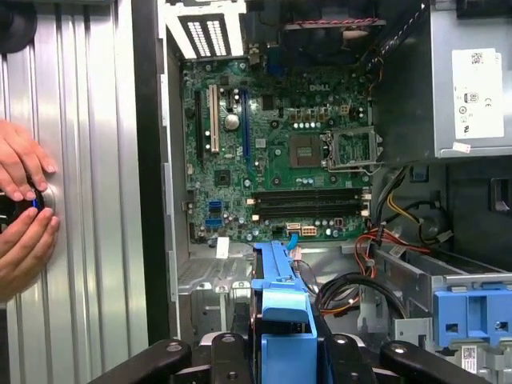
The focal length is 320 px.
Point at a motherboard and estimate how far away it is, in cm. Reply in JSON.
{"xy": [282, 152], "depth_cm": 42.0}
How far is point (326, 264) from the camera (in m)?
0.434
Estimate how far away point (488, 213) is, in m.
0.348
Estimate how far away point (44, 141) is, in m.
0.441
